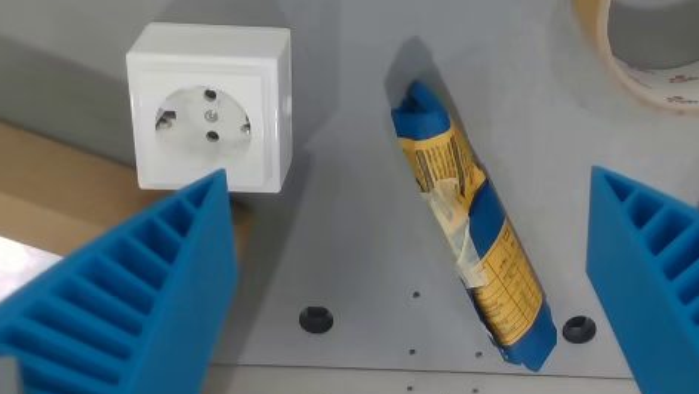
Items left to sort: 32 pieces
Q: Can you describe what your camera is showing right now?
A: I'm looking down at a grey surface with a few holes in it, with a white power socket on the left and a rolled-up blue and yellow wrapper near the middle. Part of a roll of tape shows in the top right corner, and something brown like cardboard is at the left. My two blue ribbed gripper fingers are at the sides of the view.
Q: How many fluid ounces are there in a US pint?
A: There are 16 US fluid ounces in a US pint.
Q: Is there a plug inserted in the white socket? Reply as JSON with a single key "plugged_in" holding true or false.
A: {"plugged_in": false}
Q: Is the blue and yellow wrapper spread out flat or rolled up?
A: Rolled up
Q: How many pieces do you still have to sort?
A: I still have 32 pieces left to sort.
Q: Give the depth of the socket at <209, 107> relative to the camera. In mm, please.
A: 387 mm
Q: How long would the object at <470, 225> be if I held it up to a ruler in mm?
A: 157 mm
